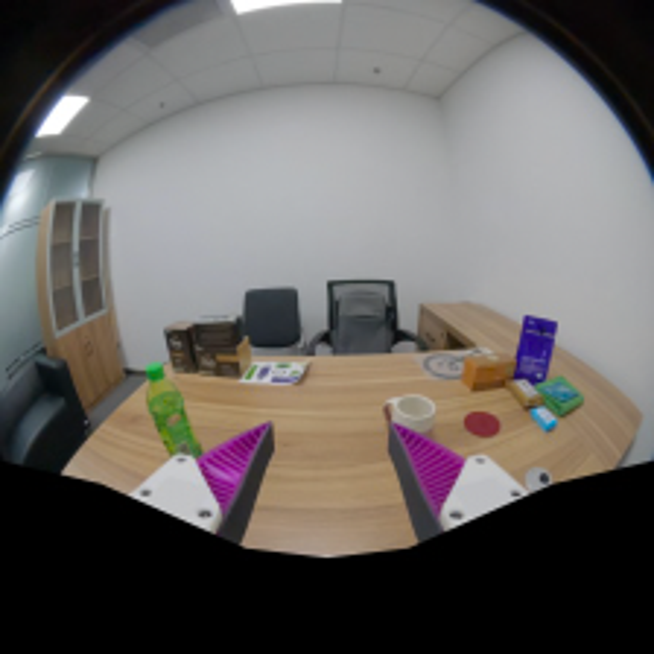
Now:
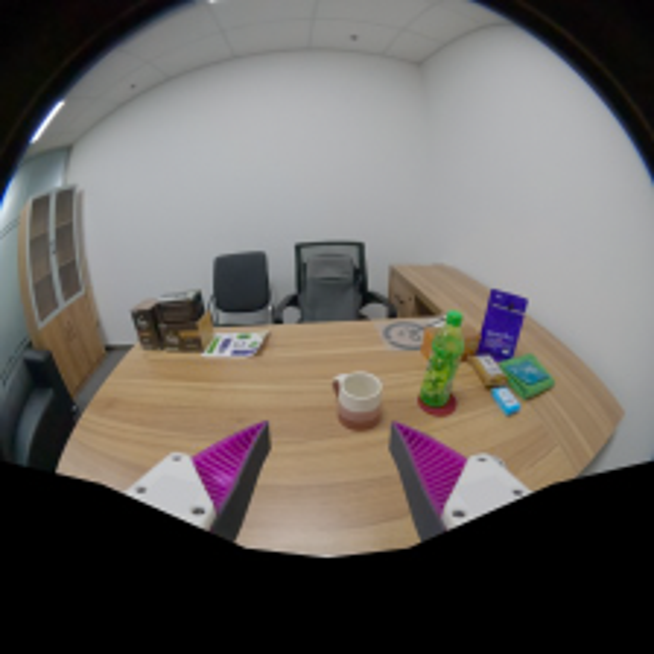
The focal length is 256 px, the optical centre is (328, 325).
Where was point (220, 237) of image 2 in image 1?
[251, 272]
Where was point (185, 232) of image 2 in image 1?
[216, 264]
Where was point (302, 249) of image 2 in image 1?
[334, 287]
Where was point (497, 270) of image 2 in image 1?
[524, 302]
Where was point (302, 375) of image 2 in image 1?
[347, 402]
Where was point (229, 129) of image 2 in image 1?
[261, 164]
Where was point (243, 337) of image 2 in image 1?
[283, 366]
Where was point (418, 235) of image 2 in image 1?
[446, 273]
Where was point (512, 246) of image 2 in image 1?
[537, 277]
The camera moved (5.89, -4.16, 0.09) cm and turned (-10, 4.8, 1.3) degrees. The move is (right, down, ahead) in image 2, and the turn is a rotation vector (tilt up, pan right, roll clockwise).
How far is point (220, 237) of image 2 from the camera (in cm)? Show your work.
In image 1: (251, 272)
Lens distortion: too large to triangulate
Depth by eye: about 167.3 cm
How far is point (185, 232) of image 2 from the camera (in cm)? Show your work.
In image 1: (216, 264)
Lens distortion: too large to triangulate
Depth by eye: about 161.7 cm
